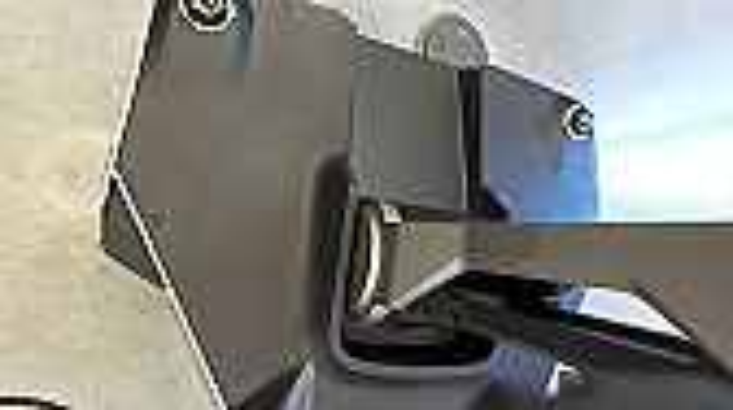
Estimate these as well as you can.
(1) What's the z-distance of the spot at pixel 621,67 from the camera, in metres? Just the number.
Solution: 1.106
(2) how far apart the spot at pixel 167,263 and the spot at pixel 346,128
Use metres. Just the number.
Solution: 0.235
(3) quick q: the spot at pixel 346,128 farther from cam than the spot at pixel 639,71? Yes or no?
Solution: No
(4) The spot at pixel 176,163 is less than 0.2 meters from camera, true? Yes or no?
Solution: No
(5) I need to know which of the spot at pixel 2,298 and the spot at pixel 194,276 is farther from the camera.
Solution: spot at pixel 2,298
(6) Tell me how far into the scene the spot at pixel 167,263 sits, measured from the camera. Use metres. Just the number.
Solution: 0.365
